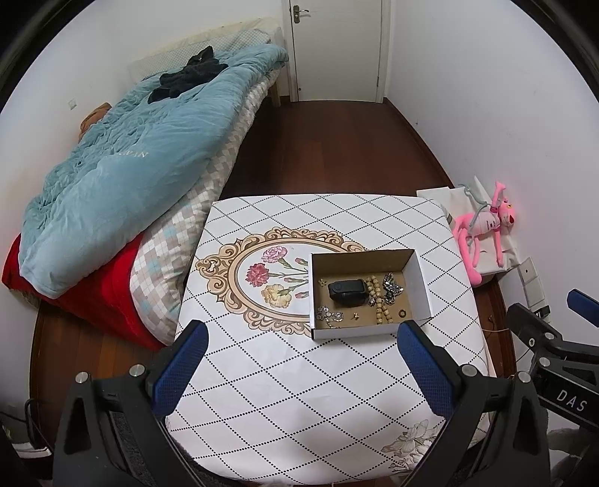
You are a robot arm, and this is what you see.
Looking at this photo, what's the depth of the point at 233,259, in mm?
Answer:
444 millimetres
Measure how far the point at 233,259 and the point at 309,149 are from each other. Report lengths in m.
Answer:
1.194 metres
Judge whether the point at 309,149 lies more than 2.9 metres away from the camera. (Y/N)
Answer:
N
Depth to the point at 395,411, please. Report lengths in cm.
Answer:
27.4 centimetres
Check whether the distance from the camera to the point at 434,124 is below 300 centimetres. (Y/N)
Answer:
Y
